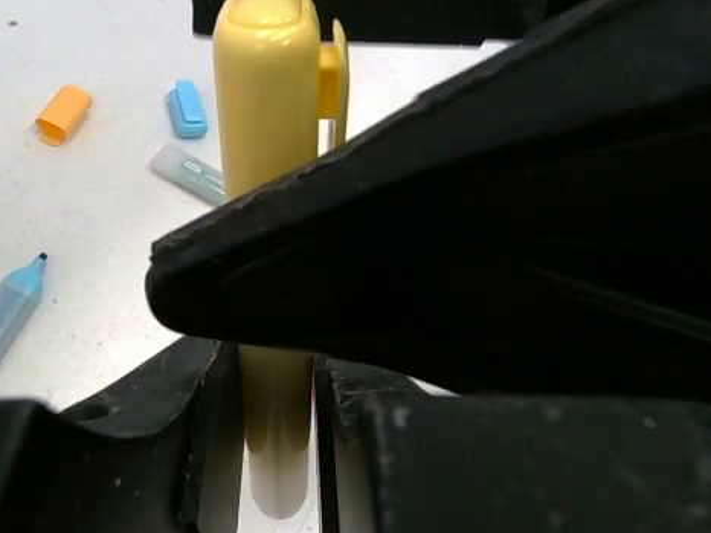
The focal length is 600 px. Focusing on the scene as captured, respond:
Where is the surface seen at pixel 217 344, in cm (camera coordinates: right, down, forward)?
(-2.4, 1.4, 10.4)

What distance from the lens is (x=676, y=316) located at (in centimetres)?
6.5

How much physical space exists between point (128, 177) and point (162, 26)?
0.163m

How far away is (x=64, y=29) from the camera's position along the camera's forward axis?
0.450 meters

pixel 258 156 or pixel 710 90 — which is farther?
pixel 258 156

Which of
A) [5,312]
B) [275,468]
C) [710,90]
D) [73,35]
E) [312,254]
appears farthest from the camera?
[73,35]

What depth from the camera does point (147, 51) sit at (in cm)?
47.2

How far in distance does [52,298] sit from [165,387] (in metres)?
0.312

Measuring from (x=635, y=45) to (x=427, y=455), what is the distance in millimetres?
36

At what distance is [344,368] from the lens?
3.75 inches

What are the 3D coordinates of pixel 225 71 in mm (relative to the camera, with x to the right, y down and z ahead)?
(-17, -25, 75)

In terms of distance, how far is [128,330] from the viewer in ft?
1.193

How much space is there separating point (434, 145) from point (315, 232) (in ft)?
0.051

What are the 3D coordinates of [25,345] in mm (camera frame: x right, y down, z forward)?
(-192, 46, 335)

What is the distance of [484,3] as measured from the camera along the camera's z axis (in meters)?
0.120

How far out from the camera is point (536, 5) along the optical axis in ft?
0.401

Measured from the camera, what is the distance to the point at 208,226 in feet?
0.229

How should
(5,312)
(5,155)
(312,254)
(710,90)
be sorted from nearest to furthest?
(710,90), (312,254), (5,312), (5,155)

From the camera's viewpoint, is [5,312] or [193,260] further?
[5,312]

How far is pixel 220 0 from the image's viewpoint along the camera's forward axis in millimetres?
111

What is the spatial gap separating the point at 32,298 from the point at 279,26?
12.85 inches

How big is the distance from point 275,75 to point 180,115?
396mm
